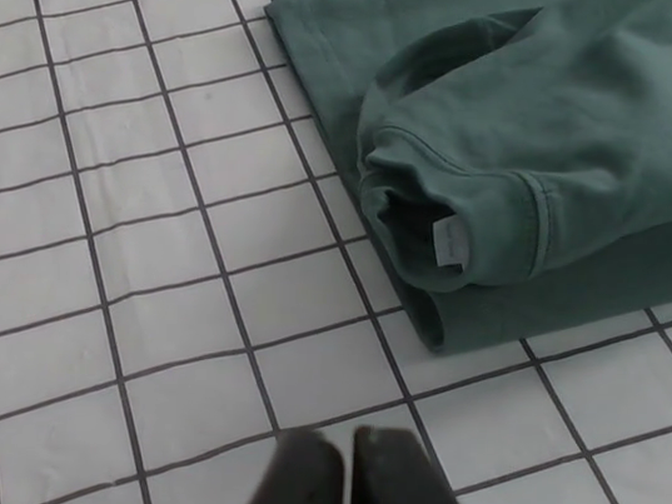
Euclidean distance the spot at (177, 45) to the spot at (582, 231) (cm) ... 25.0
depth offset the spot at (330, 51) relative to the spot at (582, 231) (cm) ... 15.2
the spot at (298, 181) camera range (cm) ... 47.0
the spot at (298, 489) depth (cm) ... 9.9
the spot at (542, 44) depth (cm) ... 45.8
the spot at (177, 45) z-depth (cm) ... 53.7
